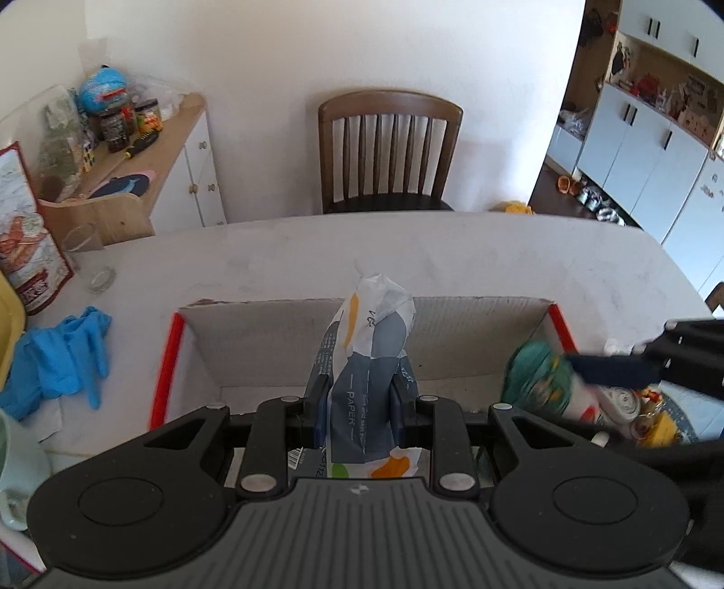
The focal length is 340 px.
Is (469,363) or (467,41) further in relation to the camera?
(467,41)

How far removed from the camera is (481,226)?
1.544ft

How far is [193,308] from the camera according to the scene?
0.684 ft

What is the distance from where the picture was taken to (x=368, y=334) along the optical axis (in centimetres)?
12.7

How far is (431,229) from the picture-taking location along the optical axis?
1.501 feet

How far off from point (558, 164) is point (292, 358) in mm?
3052

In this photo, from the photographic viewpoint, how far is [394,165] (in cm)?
105.0

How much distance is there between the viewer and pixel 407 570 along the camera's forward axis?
3.9 cm

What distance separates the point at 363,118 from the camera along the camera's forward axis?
2.965ft

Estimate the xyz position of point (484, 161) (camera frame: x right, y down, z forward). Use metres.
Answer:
(0.499, -0.545, 1.185)

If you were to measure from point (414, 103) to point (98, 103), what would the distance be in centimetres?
89.3

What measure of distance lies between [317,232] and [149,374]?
271 mm

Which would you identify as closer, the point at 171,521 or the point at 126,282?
the point at 171,521

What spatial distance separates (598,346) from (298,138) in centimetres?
98.2

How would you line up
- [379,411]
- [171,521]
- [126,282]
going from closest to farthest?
[171,521] < [379,411] < [126,282]

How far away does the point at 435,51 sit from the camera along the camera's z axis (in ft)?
2.701

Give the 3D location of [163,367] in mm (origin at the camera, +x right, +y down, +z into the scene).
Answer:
(-118, 41, 180)

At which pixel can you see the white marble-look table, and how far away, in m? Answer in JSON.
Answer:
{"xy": [452, 253], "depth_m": 0.426}
